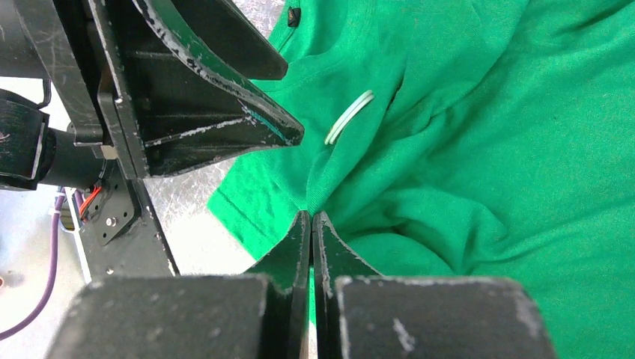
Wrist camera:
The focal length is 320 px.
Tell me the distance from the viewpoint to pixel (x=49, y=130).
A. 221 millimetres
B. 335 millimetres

B

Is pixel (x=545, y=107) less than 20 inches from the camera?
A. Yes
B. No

A

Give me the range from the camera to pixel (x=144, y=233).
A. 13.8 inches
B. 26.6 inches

A

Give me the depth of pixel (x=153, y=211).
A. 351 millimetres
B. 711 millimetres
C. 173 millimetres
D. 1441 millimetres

A

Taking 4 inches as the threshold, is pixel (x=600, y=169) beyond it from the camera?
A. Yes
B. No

A

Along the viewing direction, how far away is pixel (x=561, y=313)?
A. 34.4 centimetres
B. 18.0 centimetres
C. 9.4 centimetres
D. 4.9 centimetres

B

